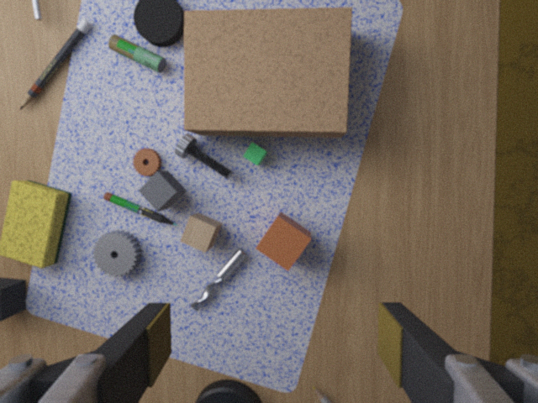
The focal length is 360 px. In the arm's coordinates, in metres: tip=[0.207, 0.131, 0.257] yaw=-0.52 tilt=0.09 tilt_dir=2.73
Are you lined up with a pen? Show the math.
Pen: at (137, 208)
Going straight down, the gripper lands at: (297, 217)
Gap right in the picture ≈ -0.191 m
Gap up in the picture ≈ 0.010 m
Picture right, in the arm's axes = (cos(yaw), sin(yaw)) = (cos(-0.52), sin(-0.52)) = (0.868, -0.497)
Picture up, in the arm's axes = (-sin(yaw), cos(yaw)) = (0.497, 0.868)
Move = gap right × picture right + gap up × picture up = -0.191 × (0.868, -0.497) + 0.010 × (0.497, 0.868) = (-0.161, 0.104) m
Target = tip + move = (0.207, 0.131) + (-0.161, 0.104) = (0.046, 0.235) m
Distance to move = √((-0.161)² + 0.104²) = 0.192 m
Lined up (within 0.02 m)? 0.192 ≥ 0.02, so no
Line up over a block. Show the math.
Block: at (284, 241)
Going straight down, the gripper lands at: (297, 217)
Gap right in the picture ≈ -0.013 m
Gap up in the picture ≈ -0.020 m
Picture right, in the arm's axes = (cos(yaw), sin(yaw)) = (cos(-0.52), sin(-0.52)) = (0.868, -0.497)
Picture up, in the arm's axes = (-sin(yaw), cos(yaw)) = (0.497, 0.868)
Move = gap right × picture right + gap up × picture up = -0.013 × (0.868, -0.497) + (-0.020) × (0.497, 0.868) = (-0.021, -0.011) m
Target = tip + move = (0.207, 0.131) + (-0.021, -0.011) = (0.186, 0.120) m
Distance to move = √((-0.021)² + (-0.011)²) = 0.024 m
Lined up before moving (within 0.02 m)? 0.024 ≥ 0.02, so no
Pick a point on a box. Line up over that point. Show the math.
Box: at (267, 71)
Going straight down, the gripper lands at: (297, 217)
Gap right in the picture ≈ -0.027 m
Gap up in the picture ≈ 0.153 m
Picture right, in the arm's axes = (cos(yaw), sin(yaw)) = (cos(-0.52), sin(-0.52)) = (0.868, -0.497)
Picture up, in the arm's axes = (-sin(yaw), cos(yaw)) = (0.497, 0.868)
Move = gap right × picture right + gap up × picture up = -0.027 × (0.868, -0.497) + 0.153 × (0.497, 0.868) = (0.053, 0.146) m
Target = tip + move = (0.207, 0.131) + (0.053, 0.146) = (0.260, 0.277) m
Distance to move = √(0.053² + 0.146²) = 0.155 m
Lined up before moving (within 0.02 m)? 0.155 ≥ 0.02, so no
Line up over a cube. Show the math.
Cube: at (255, 154)
Going straight down, the gripper lands at: (297, 217)
Gap right in the picture ≈ -0.047 m
Gap up in the picture ≈ 0.074 m
Picture right, in the arm's axes = (cos(yaw), sin(yaw)) = (cos(-0.52), sin(-0.52)) = (0.868, -0.497)
Picture up, in the arm's axes = (-sin(yaw), cos(yaw)) = (0.497, 0.868)
Move = gap right × picture right + gap up × picture up = -0.047 × (0.868, -0.497) + 0.074 × (0.497, 0.868) = (-0.004, 0.088) m
Target = tip + move = (0.207, 0.131) + (-0.004, 0.088) = (0.203, 0.219) m
Distance to move = √((-0.004)² + 0.088²) = 0.088 m
Lined up before moving (within 0.02 m)? 0.088 ≥ 0.02, so no
